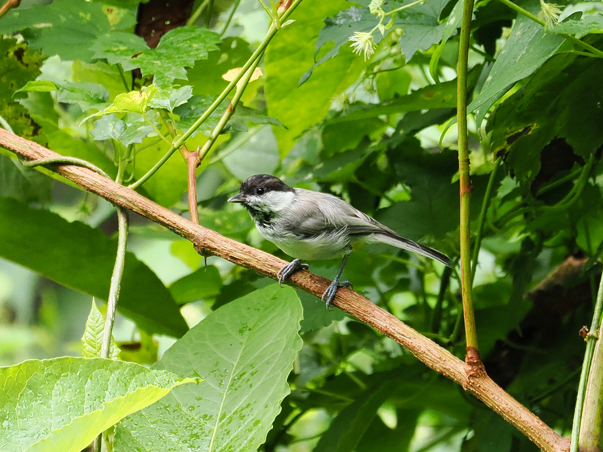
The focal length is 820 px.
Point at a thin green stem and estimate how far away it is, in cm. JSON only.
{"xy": [115, 279], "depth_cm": 36.8}
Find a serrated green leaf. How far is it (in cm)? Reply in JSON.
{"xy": [411, 101], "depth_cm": 42.2}
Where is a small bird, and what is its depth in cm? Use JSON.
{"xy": [315, 227], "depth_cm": 46.0}
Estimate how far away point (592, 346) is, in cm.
31.3
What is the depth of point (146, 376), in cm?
31.3
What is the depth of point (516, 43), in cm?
34.2
